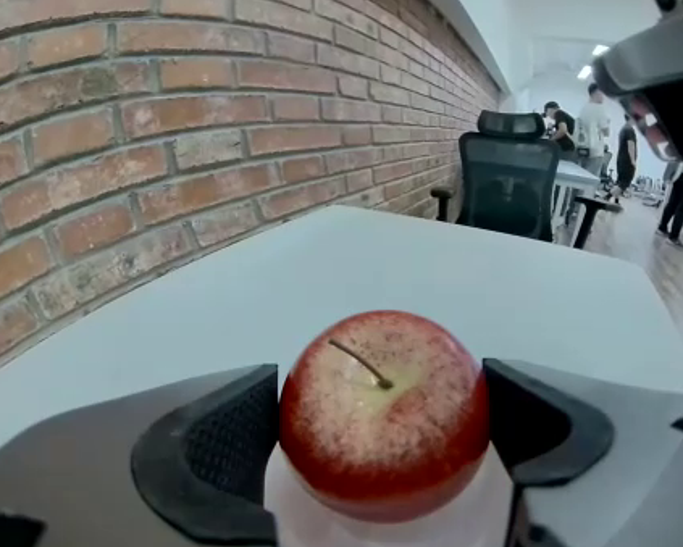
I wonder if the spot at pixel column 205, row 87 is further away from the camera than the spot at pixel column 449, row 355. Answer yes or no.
yes
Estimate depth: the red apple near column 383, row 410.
2.9 inches
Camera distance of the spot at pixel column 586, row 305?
6.3 inches
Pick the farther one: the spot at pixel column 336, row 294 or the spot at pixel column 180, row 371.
the spot at pixel column 336, row 294
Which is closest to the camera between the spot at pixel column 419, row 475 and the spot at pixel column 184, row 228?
the spot at pixel column 419, row 475
